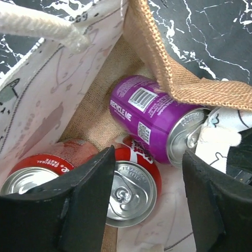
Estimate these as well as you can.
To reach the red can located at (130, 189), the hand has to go left.
